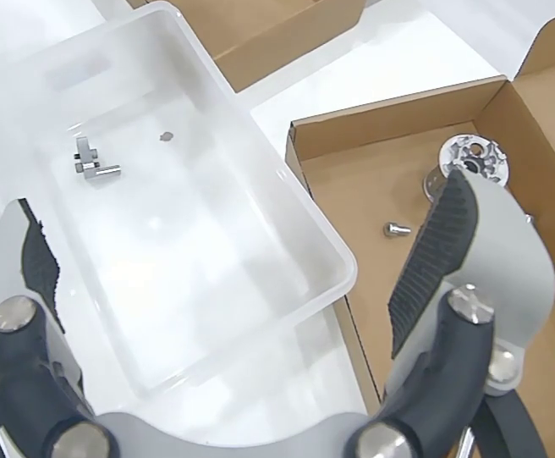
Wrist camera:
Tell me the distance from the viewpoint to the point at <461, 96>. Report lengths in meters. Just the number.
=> 0.364
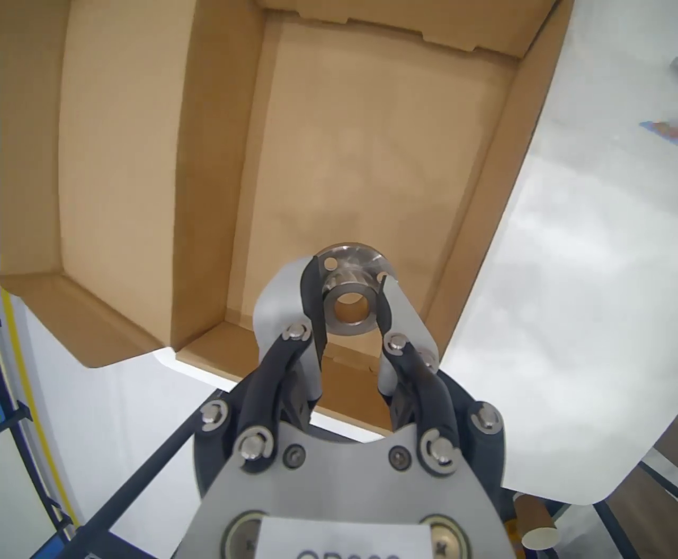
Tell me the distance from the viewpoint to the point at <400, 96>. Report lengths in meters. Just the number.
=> 0.187
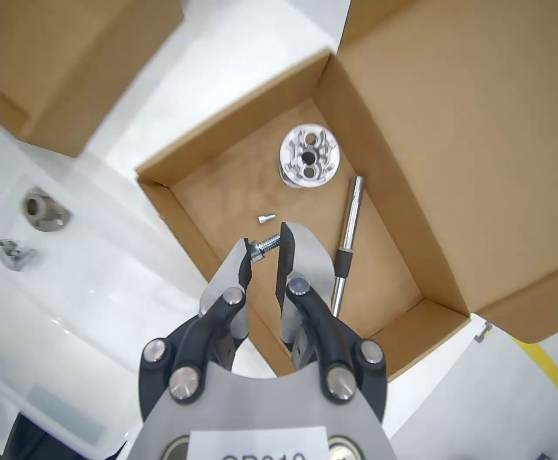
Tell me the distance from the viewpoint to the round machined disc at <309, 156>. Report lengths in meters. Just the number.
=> 0.200
